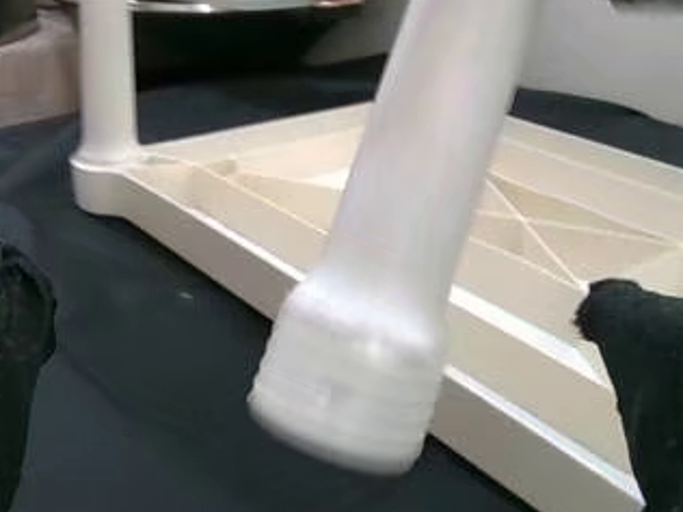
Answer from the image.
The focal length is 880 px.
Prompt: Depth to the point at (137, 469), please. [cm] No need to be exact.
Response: It's roughly 39cm from the lens.

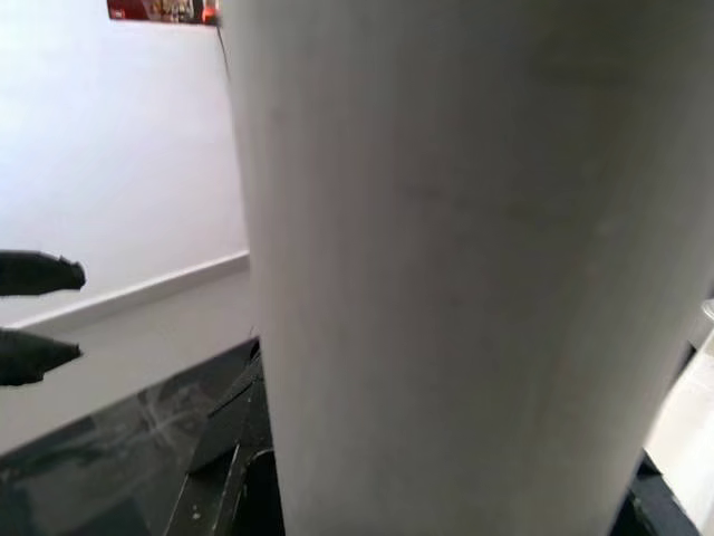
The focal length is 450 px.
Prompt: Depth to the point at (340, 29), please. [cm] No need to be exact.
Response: It's roughly 4cm from the lens.

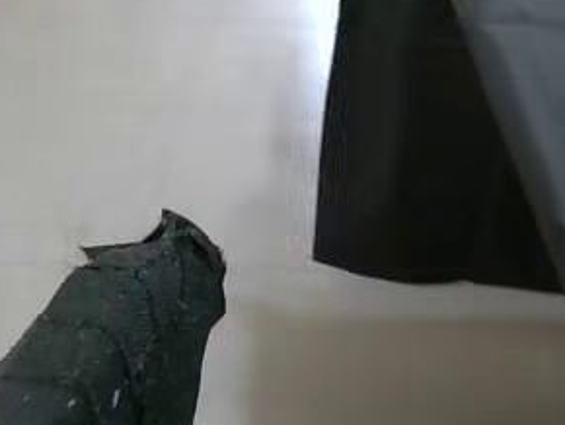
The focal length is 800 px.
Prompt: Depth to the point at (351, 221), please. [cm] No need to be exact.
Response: It's roughly 105cm from the lens.

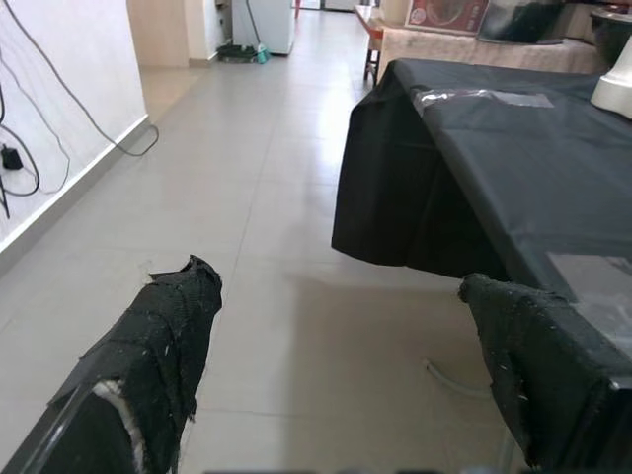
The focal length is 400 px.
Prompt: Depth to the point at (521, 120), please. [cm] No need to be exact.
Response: It's roughly 50cm from the lens.

